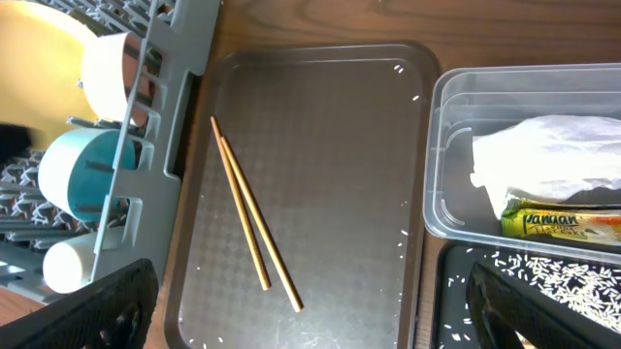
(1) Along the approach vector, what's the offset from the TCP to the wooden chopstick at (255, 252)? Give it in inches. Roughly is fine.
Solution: The wooden chopstick at (255, 252) is 9 inches ahead.
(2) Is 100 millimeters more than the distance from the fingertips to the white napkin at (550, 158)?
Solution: no
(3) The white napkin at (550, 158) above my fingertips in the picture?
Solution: Yes.
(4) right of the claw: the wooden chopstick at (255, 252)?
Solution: no
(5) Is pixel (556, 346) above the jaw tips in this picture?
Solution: No.
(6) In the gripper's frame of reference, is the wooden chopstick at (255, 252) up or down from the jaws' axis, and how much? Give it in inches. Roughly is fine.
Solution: You'd move 7 inches down.
